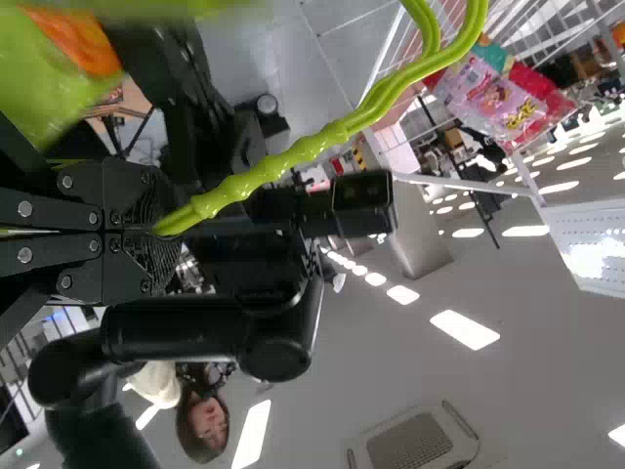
Pixel 216,351 — depth, in centimetres? 39.5
Identify whichever of pixel 55,349 and pixel 252,365 lies farther from the camera. pixel 55,349
Check: pixel 40,375 nearer than 100 cm to camera? True or false? True.
Straight-line distance, pixel 55,349 to pixel 280,362, in centimetres? 31.7
how far away is pixel 187,353 from the camera in this shot
Give it in centimetres. 40.6
